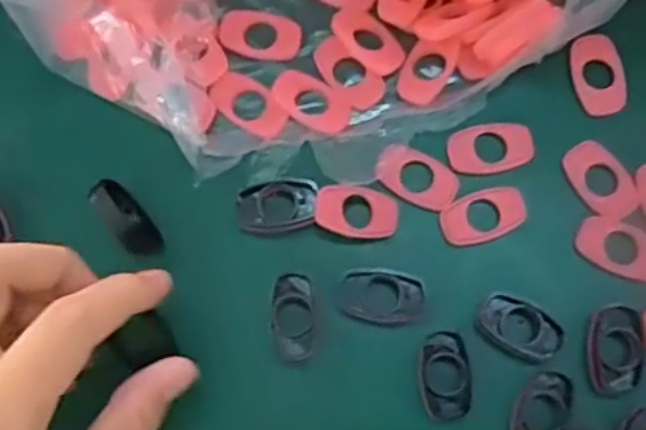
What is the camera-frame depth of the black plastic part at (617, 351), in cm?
27.8
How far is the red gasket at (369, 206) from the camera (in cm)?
28.6
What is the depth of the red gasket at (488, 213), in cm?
28.9
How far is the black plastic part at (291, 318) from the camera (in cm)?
28.4
